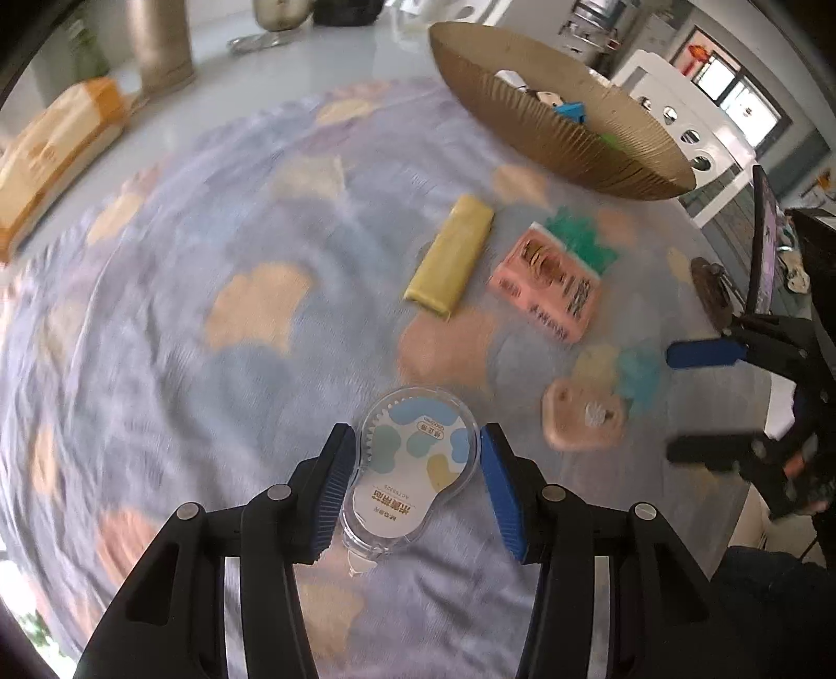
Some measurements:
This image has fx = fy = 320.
Horizontal direction for moving the ribbed brown bowl at pixel (596, 171) to the yellow lighter at pixel (437, 286)? (left/right)
A) right B) left
B
If the yellow lighter at pixel (437, 286) were slid to the ribbed brown bowl at pixel (596, 171), which way would it move in the image, down or up?
A) down B) up
B
Is the yellow lighter at pixel (437, 286) less than 4.8 centimetres wide?
A) Yes B) No
A
